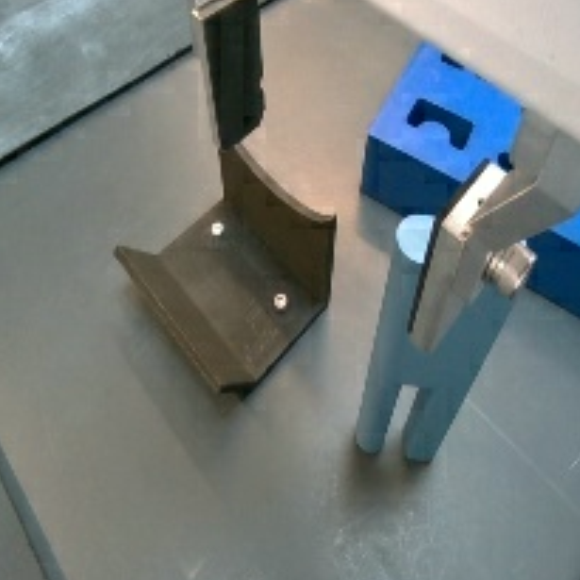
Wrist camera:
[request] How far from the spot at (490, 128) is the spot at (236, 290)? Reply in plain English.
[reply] The real-world distance between the spot at (236, 290) and the spot at (490, 128) is approximately 23.0 cm.
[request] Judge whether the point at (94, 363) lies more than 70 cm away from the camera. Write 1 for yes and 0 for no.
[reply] 0
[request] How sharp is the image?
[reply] Somewhat soft and low-resolution.
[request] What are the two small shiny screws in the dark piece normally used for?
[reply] They are normally used to fasten a part to a surface.
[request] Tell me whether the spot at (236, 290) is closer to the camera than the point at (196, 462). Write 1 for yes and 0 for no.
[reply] 0
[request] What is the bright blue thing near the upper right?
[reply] It is a blue block with a shaped cutout in its top.
